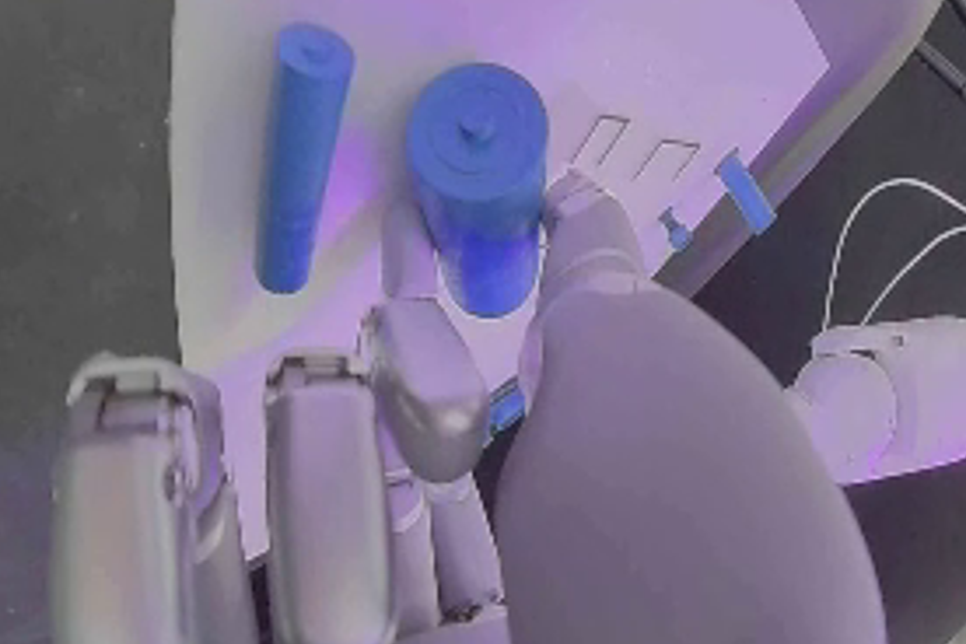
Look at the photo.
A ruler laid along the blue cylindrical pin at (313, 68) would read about 4.8 cm.
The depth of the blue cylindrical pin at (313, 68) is 6.9 cm.
